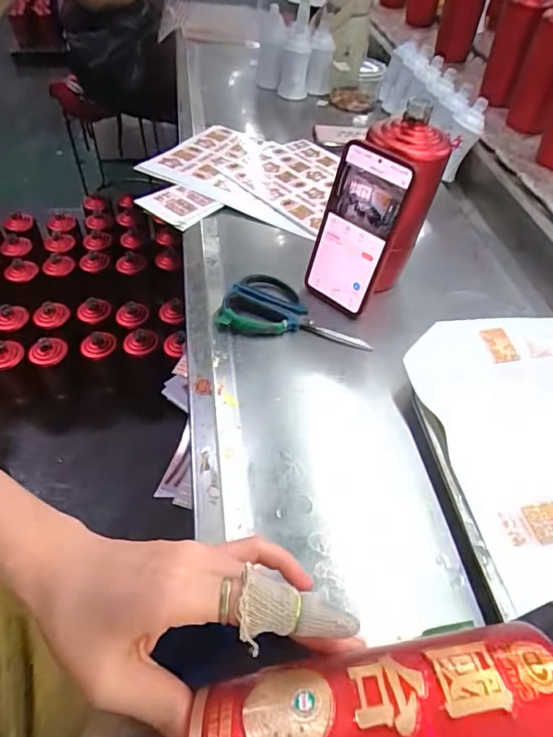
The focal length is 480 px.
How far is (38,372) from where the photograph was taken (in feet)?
3.475

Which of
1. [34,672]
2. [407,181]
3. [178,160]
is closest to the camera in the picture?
[34,672]

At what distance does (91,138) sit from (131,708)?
1.832 m

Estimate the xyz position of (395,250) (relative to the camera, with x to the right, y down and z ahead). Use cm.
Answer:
(13.1, -13.0, 52.5)

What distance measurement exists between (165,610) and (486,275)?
0.590m

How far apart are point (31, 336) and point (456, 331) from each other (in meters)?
0.957

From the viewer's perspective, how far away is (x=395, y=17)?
145.1cm

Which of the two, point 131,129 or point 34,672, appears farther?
point 131,129

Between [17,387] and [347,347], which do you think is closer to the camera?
[347,347]

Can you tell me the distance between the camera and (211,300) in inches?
21.22

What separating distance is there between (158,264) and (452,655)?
3.843 feet

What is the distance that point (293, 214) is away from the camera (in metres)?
0.675

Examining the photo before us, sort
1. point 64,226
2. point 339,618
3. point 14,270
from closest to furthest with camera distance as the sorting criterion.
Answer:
point 339,618, point 14,270, point 64,226

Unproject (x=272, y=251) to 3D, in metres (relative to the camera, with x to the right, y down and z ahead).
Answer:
(-0.006, -0.155, 0.628)

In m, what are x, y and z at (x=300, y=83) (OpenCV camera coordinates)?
(0.048, -0.581, 0.970)

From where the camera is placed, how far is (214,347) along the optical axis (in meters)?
0.486

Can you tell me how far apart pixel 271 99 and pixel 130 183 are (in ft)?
4.159

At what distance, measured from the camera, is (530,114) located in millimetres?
880

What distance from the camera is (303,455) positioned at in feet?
1.367

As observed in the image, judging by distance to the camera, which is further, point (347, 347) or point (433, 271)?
point (433, 271)

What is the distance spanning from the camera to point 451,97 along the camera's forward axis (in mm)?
841

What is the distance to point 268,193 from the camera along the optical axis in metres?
0.705

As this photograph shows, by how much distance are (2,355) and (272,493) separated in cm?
85.9
